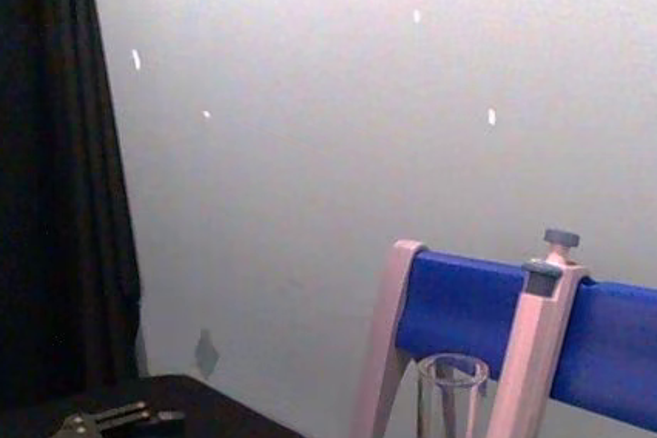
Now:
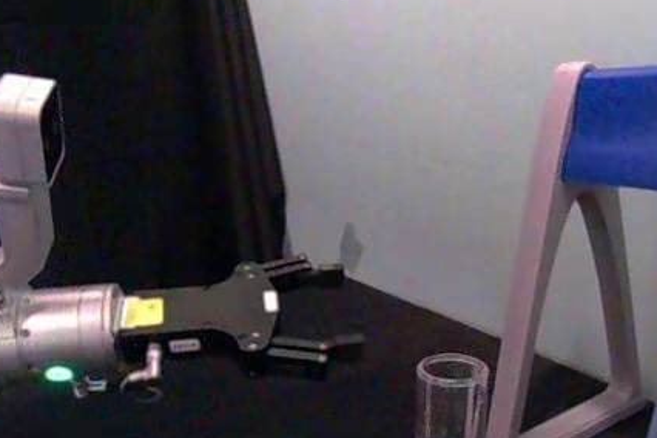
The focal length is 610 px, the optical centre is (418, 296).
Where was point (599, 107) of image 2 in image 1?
[429, 286]
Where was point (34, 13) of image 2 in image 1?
out of view
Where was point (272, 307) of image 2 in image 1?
out of view
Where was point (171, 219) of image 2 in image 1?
[7, 313]
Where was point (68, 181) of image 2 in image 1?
out of view
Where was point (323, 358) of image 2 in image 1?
out of view
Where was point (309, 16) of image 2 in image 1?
[174, 124]
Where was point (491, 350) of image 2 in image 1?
out of view
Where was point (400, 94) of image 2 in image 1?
[260, 215]
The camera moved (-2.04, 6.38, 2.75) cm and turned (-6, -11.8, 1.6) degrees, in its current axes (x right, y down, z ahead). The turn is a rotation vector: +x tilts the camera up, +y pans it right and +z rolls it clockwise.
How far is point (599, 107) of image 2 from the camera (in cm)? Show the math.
Same point in image 1: (429, 286)
Lens distortion: small
Corrected for the turn = (429, 286) rotated by (6, 11.8, -1.6) degrees = (556, 218)
Parallax in y = 218 - 107 = 111 px
Pixels from centre = 218 - 296 = -78 px
Depth = (focal length * move down - pixels from centre * move ahead) / parallax = (610 * 6.38 - (-78) * 2.75) / 111 = (3891.8 - (-214.5)) / 111 = 4106.3 / 111 = 37.0 cm
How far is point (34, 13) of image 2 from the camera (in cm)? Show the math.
Same point in image 1: out of view, so can't triangulate
Depth by eye: about 81.3 cm
